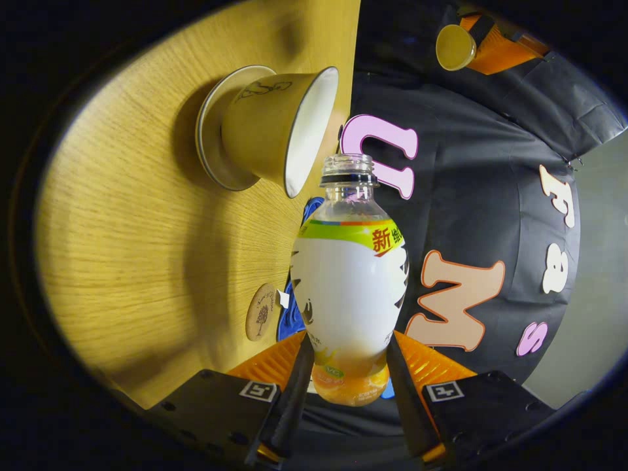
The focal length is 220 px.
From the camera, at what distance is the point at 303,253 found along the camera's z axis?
0.293 feet

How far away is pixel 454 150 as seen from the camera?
0.537m

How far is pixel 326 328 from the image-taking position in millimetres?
89

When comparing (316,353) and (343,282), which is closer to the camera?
(343,282)

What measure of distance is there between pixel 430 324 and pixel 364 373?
557 millimetres

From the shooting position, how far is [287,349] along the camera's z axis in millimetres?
104

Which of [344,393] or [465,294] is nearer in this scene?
[344,393]

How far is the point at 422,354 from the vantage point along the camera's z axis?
0.084 m

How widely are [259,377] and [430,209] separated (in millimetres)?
658

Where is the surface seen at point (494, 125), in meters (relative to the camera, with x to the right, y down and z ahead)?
(0.648, -0.494, 0.464)

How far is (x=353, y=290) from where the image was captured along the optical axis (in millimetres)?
79

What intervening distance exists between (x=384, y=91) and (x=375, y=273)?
0.821m

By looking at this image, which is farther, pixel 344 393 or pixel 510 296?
pixel 510 296

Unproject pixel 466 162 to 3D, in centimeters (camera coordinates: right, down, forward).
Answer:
(49.7, -28.9, 52.8)

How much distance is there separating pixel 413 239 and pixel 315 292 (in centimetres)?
58.8

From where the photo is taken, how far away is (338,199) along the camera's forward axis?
95mm

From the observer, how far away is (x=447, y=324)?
0.490 m
